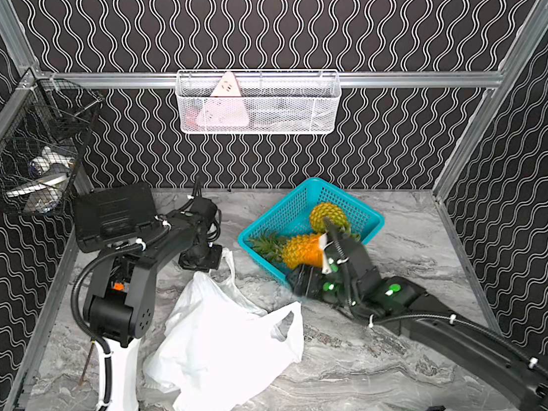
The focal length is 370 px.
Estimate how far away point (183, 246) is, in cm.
72.4
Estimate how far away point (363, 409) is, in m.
0.816
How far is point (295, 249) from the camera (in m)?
0.928
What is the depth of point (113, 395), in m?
0.616
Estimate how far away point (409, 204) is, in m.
1.199
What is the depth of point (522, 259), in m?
0.883
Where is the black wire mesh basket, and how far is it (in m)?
(31, 164), 0.859 m
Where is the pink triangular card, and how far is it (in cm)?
(226, 106), 90.5 cm
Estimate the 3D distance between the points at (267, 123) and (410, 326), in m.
0.584
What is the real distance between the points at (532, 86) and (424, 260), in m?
0.495
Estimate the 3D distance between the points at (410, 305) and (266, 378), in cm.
38.2
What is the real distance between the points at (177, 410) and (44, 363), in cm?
37.2
